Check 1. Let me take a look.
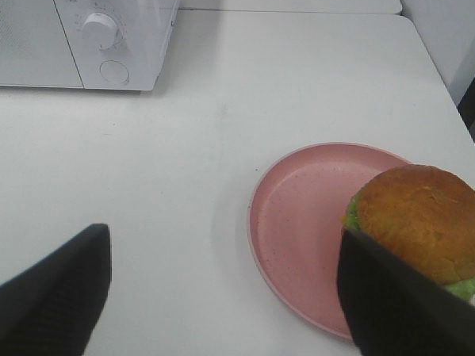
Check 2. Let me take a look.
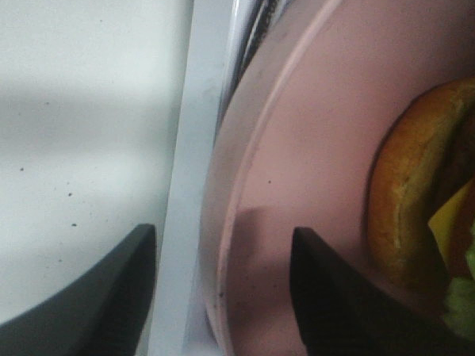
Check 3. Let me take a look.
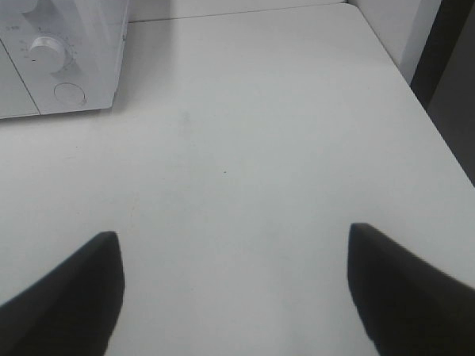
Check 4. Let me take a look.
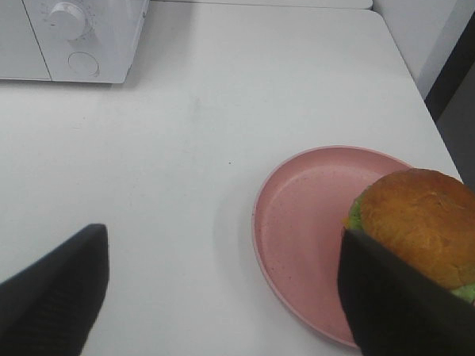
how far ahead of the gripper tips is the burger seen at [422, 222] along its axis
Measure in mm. 157
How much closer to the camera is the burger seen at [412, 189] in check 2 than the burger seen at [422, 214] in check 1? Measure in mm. 126
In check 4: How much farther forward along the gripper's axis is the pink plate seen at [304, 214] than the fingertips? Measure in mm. 253
